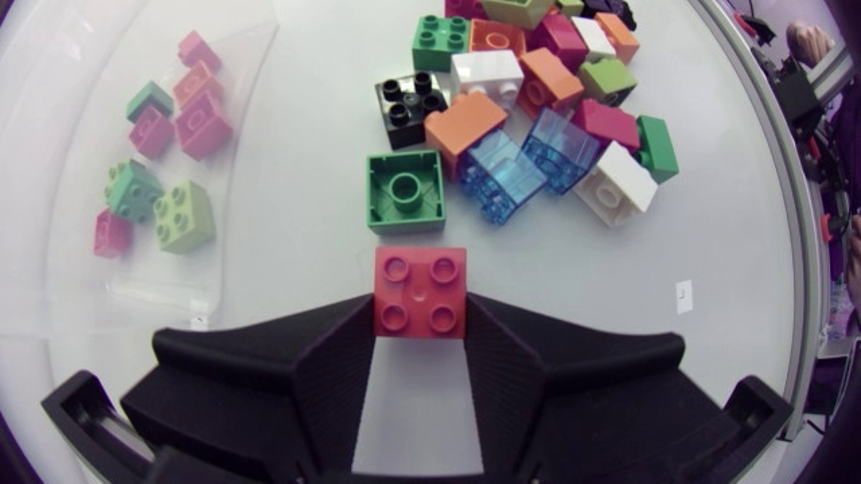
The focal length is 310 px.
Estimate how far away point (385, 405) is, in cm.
12.3
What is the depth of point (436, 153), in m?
0.126
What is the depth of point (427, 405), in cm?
12.2
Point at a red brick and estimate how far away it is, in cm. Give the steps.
Pixel: (420, 291)
Edge pixels: (374, 293), (464, 293)
Span in the image = 464 − 374 = 90 px
Actual span ≈ 3.2 cm
Depth = focal length × actual span ÷ span in the image = 310 × 3.2 ÷ 90 = 11.0 cm
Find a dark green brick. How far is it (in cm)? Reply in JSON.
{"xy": [405, 191], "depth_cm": 13.4}
